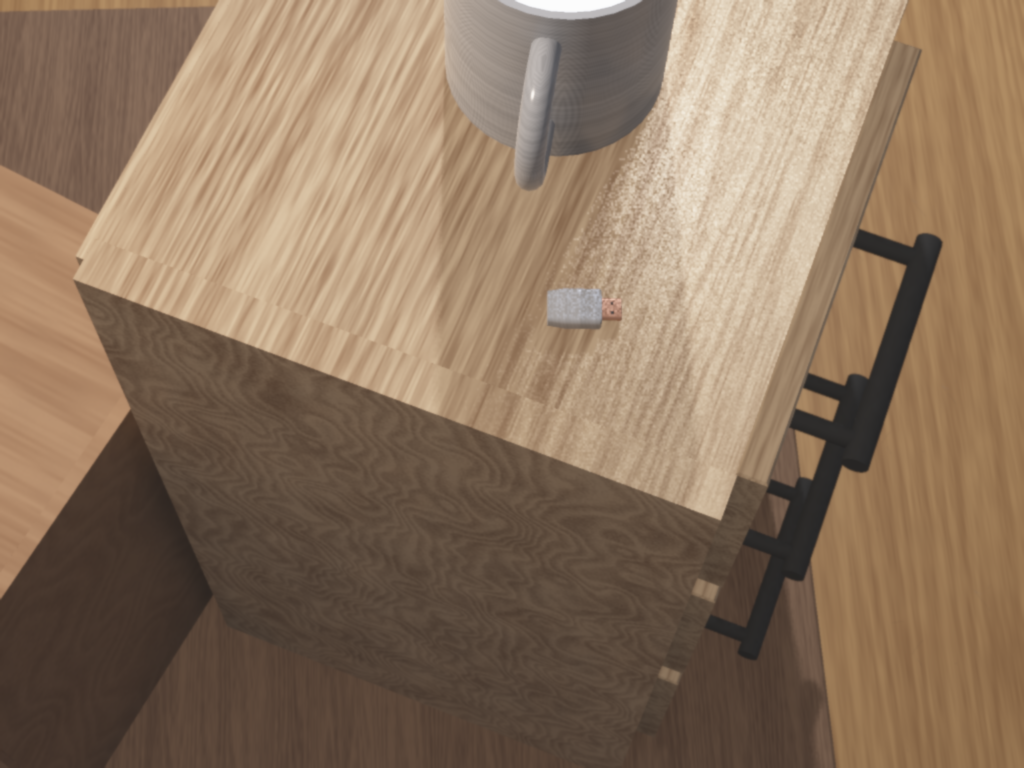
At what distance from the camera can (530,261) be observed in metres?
0.61

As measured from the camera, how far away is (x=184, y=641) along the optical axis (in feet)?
3.25

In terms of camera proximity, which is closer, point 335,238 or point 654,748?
point 335,238

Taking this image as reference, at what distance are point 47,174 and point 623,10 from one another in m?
0.65

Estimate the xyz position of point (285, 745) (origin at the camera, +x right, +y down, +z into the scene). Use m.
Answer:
(-0.126, 0.201, 0.969)

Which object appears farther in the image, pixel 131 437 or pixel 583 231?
pixel 131 437

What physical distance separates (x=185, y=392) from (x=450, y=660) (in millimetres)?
265

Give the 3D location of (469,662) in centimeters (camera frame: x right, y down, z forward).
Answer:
(-2.1, 13.7, 86.0)

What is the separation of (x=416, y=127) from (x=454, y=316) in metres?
0.08

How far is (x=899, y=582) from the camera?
5.538 ft

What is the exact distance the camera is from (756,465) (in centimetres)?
60.1

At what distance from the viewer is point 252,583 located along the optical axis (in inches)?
34.85

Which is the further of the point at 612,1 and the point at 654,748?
the point at 654,748

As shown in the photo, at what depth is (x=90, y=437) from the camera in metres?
0.75

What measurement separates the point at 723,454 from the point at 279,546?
0.29 metres

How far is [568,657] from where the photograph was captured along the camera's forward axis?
2.575 feet

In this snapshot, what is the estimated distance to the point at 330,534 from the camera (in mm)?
756

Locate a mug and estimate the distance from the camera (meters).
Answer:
[565,53], 0.569 meters
